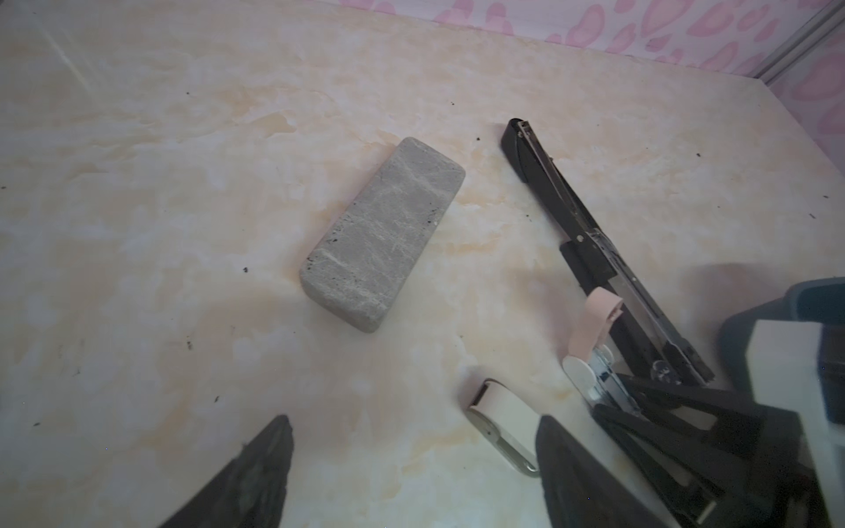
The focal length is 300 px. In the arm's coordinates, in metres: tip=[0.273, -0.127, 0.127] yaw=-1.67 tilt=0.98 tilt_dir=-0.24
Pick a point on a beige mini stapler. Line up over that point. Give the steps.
Beige mini stapler: at (502, 411)
Going straight down, the gripper lands at: (372, 435)
Error right in the image ≈ 0.079 m
Error up in the image ≈ 0.011 m
Image right, in the arm's axes = (cos(yaw), sin(yaw)) = (cos(-1.67), sin(-1.67)) = (-0.099, -0.995)
Image up, in the arm's axes = (-sin(yaw), cos(yaw)) = (0.995, -0.099)
Move = error right * image right + error up * image up = 0.079 * (-0.099, -0.995) + 0.011 * (0.995, -0.099) = (0.003, -0.080) m
Target = tip + move = (0.273, -0.127) + (0.003, -0.080) = (0.276, -0.207) m
Length of the move = sqrt(0.003^2 + (-0.080)^2) = 0.080 m
Already lined up (within 0.02 m)? 0.080 >= 0.02, so no
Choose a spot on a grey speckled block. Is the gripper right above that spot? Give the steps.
Grey speckled block: at (384, 233)
Going straight down, the gripper lands at: (372, 435)
Error right in the image ≈ -0.001 m
Error up in the image ≈ 0.124 m
Image right, in the arm's axes = (cos(yaw), sin(yaw)) = (cos(-1.67), sin(-1.67)) = (-0.099, -0.995)
Image up, in the arm's axes = (-sin(yaw), cos(yaw)) = (0.995, -0.099)
Move = error right * image right + error up * image up = -0.001 * (-0.099, -0.995) + 0.124 * (0.995, -0.099) = (0.123, -0.011) m
Target = tip + move = (0.273, -0.127) + (0.123, -0.011) = (0.396, -0.138) m
Length of the move = sqrt(0.123^2 + (-0.011)^2) = 0.123 m
Lined up (within 0.02 m)? 0.123 >= 0.02, so no
